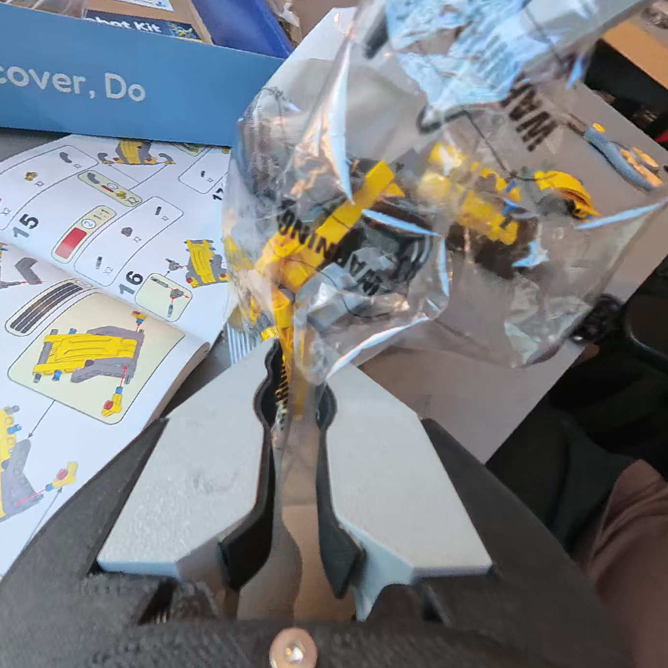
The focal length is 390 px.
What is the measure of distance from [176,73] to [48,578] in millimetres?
244

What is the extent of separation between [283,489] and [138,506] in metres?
0.092

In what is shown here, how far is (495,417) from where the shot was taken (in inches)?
8.92

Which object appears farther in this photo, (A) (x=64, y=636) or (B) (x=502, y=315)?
(B) (x=502, y=315)

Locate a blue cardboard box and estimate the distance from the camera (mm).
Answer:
(8, 70), 185 mm

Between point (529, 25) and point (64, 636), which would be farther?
point (529, 25)

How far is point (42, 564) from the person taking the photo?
0.181 feet

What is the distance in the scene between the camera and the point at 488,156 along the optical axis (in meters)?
0.100

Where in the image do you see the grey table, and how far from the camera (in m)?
(463,394), 0.227 m

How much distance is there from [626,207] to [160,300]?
518 mm

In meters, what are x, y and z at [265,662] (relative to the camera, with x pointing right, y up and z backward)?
(-0.009, -0.041, -0.044)

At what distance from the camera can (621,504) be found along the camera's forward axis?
31.9cm

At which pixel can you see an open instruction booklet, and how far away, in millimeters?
[32,319], 130 millimeters

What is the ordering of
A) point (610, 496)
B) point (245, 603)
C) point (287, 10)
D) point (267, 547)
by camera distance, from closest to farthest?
point (267, 547), point (245, 603), point (610, 496), point (287, 10)

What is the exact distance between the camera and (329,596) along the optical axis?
0.453 feet

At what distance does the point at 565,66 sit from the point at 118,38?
19.9cm

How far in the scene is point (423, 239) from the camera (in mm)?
99

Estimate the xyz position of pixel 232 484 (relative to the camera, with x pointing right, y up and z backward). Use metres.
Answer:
(-0.020, -0.030, -0.073)

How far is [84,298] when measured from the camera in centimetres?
14.7

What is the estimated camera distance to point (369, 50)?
0.329ft
